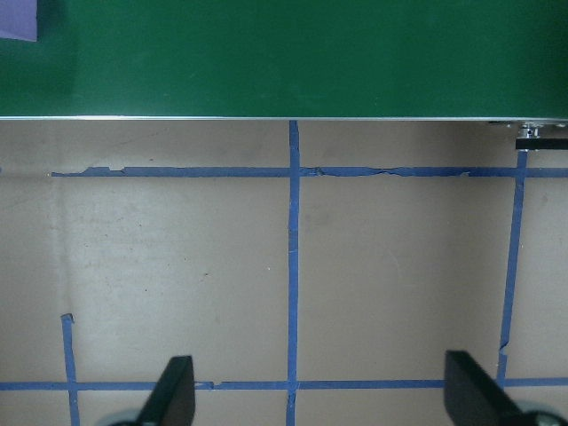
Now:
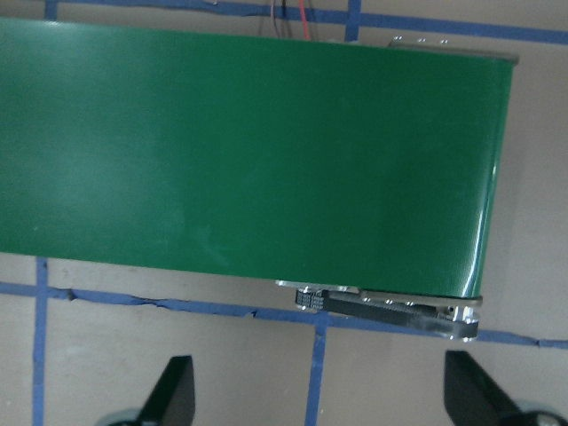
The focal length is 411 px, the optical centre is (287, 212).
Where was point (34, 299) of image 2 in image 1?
[288, 179]
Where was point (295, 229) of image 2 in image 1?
[544, 76]
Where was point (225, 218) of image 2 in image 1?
[493, 72]
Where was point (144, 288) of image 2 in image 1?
[379, 161]
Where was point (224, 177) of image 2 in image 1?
[491, 41]
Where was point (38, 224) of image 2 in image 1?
[349, 90]
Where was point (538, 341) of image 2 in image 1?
out of view
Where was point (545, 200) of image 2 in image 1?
out of view
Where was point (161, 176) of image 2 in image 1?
[444, 43]
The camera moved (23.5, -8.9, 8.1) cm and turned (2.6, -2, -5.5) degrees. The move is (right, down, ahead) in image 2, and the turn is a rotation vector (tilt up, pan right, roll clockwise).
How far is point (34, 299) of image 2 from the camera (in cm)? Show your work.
Same point in image 1: (288, 179)
Lens distortion: small
With the camera's turn undone = (288, 179) rotated by (-2.6, 2, 5.5) degrees = (305, 199)
Parallax in x = 305 - 34 = 271 px
Pixels from centre = 305 - 287 = 18 px
Depth = (focal length * move right - pixels from centre * move ahead) / parallax = (411 * 23.5 - 18 * 8.1) / 271 = (9658.5 - 145.8) / 271 = 9512.7 / 271 = 35.1 cm
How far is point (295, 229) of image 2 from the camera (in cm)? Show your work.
Same point in image 1: (544, 76)
Lens distortion: small
With the camera's turn undone = (544, 76) rotated by (-2.6, 2, 5.5) degrees = (572, 120)
Parallax in x = 572 - 295 = 277 px
Pixels from centre = 572 - 287 = 285 px
Depth = (focal length * move right - pixels from centre * move ahead) / parallax = (411 * 23.5 - 285 * 8.1) / 277 = (9658.5 - 2308.5) / 277 = 7350 / 277 = 26.5 cm
